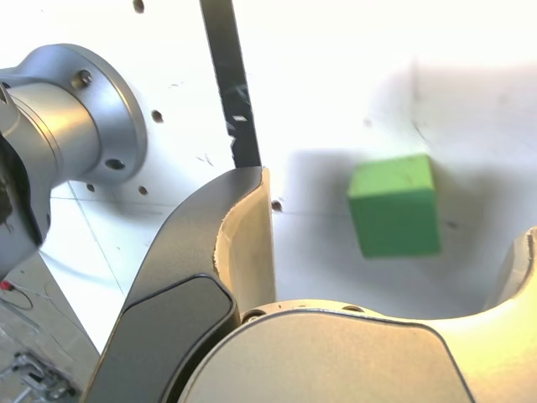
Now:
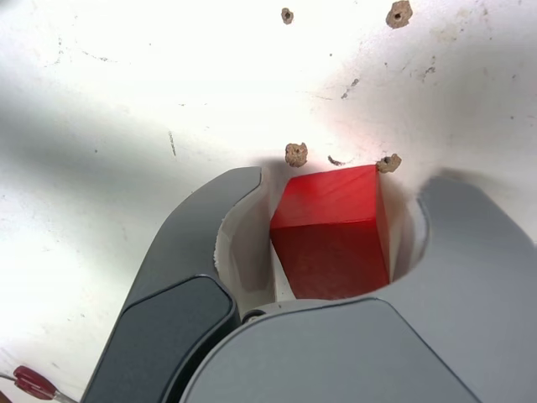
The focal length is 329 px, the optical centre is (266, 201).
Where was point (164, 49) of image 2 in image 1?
out of view
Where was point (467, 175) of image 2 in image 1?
out of view
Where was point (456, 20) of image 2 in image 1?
out of view
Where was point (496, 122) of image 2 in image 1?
out of view
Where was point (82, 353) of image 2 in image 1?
out of view
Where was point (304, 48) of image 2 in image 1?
out of view
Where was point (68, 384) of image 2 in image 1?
out of view
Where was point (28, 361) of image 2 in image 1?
out of view
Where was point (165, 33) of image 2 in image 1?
out of view
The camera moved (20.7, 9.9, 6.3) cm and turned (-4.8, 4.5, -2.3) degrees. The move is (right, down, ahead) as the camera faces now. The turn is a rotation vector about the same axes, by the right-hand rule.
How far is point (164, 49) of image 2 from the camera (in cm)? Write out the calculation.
Same point in image 1: out of view, so can't triangulate
Depth by eye: about 13.8 cm
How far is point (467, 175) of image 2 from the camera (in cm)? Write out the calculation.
Same point in image 1: out of view, so can't triangulate
Depth by eye: about 13.0 cm
